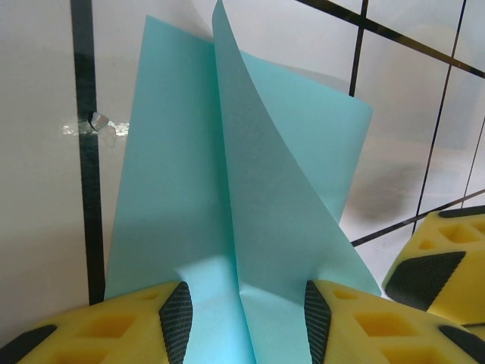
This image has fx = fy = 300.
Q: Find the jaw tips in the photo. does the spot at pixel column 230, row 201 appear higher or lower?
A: higher
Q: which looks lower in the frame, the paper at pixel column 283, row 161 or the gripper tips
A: the gripper tips
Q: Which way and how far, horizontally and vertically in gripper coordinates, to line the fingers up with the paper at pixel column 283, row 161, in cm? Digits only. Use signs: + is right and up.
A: (1.0, 4.2)
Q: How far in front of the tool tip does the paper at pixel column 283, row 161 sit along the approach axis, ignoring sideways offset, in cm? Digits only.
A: 0.6
